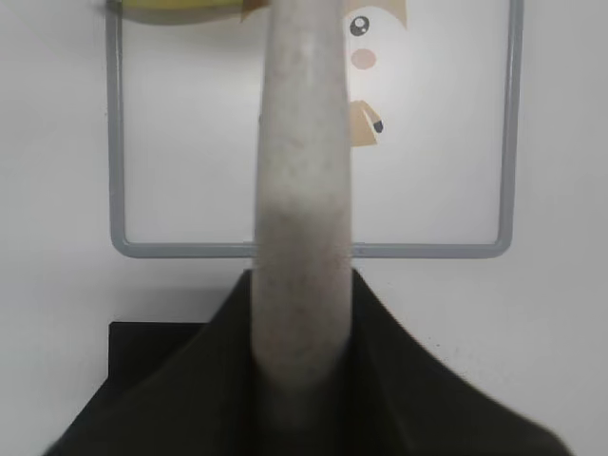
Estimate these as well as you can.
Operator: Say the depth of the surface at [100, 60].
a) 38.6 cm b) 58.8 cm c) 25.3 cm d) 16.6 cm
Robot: c
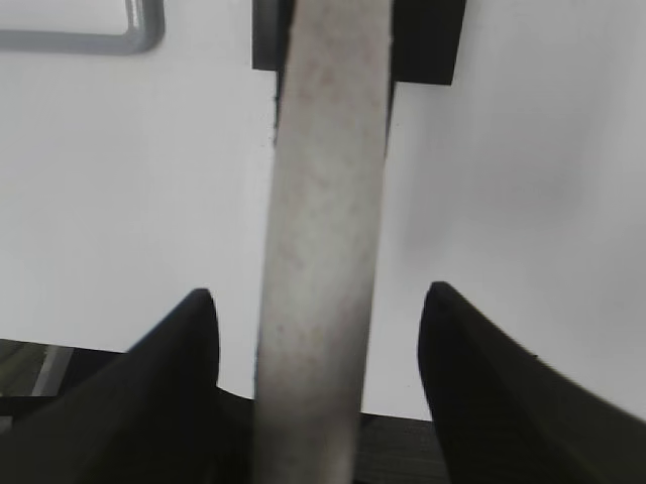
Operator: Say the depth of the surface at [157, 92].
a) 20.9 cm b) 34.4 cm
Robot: a
